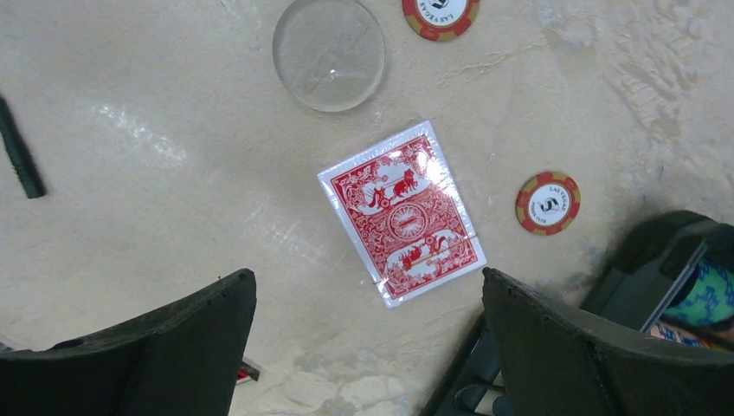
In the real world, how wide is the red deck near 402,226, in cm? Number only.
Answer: 6.7
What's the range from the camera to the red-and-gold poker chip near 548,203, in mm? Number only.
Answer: 228
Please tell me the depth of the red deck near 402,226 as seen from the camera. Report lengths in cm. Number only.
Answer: 22.1
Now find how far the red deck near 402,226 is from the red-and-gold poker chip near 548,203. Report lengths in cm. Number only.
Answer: 9.1
